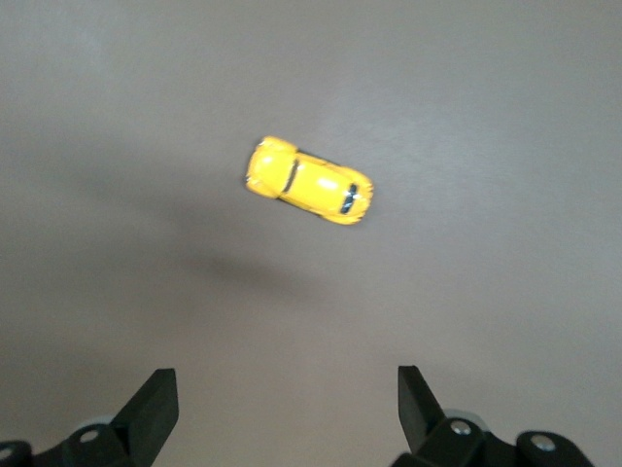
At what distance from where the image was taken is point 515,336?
345 mm

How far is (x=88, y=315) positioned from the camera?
0.342m

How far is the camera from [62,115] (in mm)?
312

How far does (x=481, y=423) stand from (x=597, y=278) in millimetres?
171

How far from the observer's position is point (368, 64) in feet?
1.005

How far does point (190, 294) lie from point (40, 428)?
0.667 ft

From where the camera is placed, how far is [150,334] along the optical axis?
13.57 inches

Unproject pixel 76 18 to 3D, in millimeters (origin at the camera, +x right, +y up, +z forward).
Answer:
(-191, 174, 300)

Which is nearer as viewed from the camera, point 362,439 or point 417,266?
point 417,266

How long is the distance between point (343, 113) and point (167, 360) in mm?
273

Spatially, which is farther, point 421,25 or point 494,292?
point 494,292

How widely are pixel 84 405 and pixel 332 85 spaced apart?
1.222ft

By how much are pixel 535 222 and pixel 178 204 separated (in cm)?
31.2

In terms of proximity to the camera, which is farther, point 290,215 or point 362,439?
point 362,439

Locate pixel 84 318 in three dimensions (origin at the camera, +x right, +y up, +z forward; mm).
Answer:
(-210, -77, 342)

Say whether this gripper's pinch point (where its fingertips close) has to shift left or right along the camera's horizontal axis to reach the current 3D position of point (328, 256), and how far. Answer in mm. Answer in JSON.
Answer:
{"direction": "right", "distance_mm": 24}

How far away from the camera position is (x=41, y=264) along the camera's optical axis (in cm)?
33.3

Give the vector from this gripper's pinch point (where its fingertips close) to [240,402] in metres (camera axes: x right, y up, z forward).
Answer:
(-0.058, -0.099, 0.192)

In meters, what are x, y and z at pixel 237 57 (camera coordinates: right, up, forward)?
(-0.062, 0.145, 0.306)

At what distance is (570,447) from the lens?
0.310 ft

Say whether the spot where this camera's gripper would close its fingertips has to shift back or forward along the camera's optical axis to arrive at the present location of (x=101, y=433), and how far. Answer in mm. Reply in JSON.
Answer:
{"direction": "back", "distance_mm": 60}

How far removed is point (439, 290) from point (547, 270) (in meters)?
0.099

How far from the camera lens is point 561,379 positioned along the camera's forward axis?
35.2 centimetres

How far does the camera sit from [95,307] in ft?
1.117

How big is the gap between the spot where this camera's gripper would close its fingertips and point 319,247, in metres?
0.176
